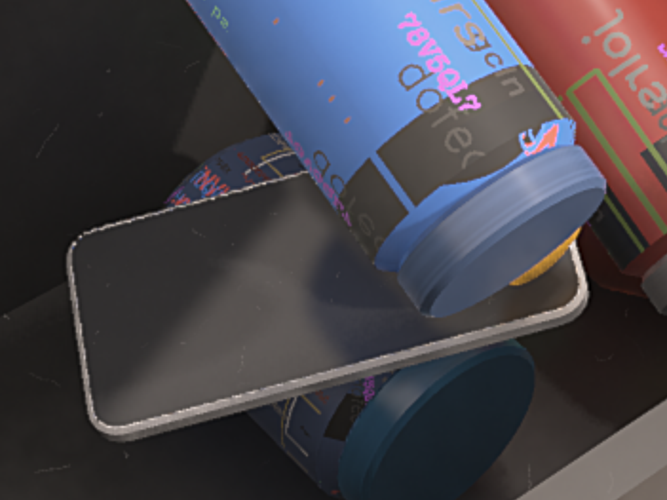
The camera is separated from the phone at (x=263, y=308) by 74.0 centimetres.
The camera is separated from the jar at (x=628, y=78) by 76.1 centimetres.
The camera is separated from the spot at pixel (x=37, y=286) by 83.8 centimetres.
The camera is separated from the spot at pixel (x=95, y=402) by 73.4 centimetres.
The camera is separated from the spot at pixel (x=339, y=37) by 63.2 centimetres.
The camera is separated from the spot at pixel (x=601, y=250) by 82.9 centimetres.
The distance from the camera to the spot at pixel (x=316, y=371) comes out to 72.4 centimetres.
The distance from the camera to the spot at pixel (x=559, y=38) is 76.6 centimetres.
